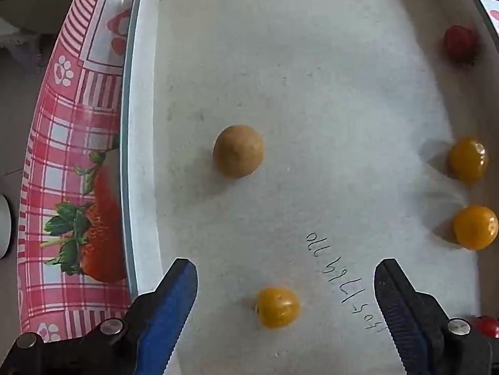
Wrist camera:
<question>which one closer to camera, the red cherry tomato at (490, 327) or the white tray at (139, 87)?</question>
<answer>the red cherry tomato</answer>
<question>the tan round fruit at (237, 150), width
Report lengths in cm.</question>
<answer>2.5 centimetres</answer>
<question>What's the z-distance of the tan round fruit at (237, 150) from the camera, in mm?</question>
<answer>144 millimetres</answer>
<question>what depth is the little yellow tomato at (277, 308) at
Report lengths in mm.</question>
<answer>135 millimetres</answer>
